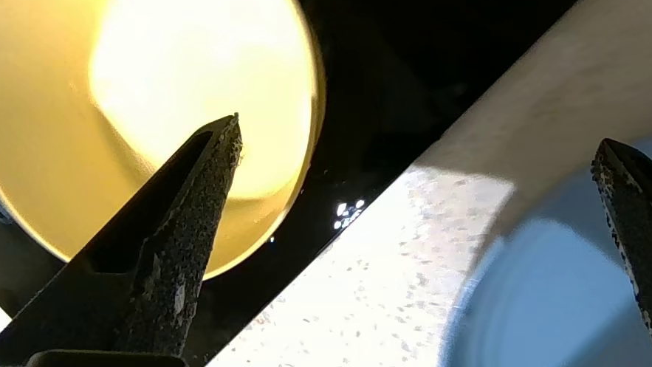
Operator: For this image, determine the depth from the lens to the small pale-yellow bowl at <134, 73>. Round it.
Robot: 19 cm
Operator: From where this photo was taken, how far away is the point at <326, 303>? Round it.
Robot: 20 cm
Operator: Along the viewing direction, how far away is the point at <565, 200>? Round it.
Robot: 16 cm
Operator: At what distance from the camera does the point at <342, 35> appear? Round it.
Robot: 17 cm
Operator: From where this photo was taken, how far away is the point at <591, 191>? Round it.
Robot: 16 cm
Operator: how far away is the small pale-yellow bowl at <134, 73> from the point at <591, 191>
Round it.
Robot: 17 cm
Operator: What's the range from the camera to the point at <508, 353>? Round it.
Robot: 18 cm
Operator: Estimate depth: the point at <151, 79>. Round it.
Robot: 19 cm
